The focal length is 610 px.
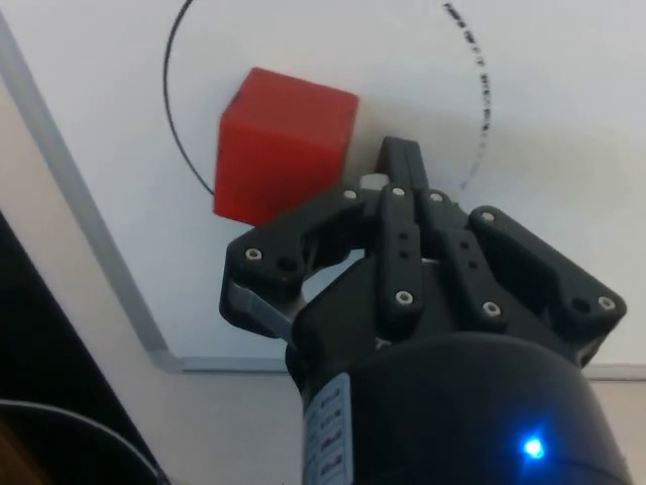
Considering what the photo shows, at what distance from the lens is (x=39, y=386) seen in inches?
20.35

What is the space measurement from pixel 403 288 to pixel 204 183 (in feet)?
0.662

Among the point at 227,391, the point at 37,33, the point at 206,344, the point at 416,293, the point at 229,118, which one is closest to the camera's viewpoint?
the point at 416,293

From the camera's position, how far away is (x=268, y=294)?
159 mm

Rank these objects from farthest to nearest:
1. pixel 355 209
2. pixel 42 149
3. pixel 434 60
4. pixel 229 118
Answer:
pixel 42 149
pixel 434 60
pixel 229 118
pixel 355 209

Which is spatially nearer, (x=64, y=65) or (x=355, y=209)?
(x=355, y=209)

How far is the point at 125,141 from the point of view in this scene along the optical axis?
0.316 meters

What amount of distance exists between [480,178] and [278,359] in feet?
0.623

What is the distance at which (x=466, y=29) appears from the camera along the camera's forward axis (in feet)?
0.809

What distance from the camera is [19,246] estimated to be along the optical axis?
0.393 meters

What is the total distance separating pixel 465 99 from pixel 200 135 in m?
0.129

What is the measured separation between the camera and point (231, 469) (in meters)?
0.530

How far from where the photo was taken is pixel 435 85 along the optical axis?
0.866ft

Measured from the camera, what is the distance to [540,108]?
0.262 m

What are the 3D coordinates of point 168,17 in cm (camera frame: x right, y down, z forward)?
(-6.8, -10.2, 26.7)

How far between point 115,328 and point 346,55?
268 mm

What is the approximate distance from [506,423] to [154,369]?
388 millimetres

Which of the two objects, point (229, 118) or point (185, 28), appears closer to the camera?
point (229, 118)

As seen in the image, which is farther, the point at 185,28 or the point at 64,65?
the point at 64,65

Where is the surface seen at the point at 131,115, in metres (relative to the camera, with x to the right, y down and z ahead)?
(-0.095, -0.068, 0.304)

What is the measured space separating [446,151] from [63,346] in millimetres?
332

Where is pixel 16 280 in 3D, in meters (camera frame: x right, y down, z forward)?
(-0.209, 0.018, 0.419)

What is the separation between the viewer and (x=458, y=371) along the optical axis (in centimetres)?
11.4
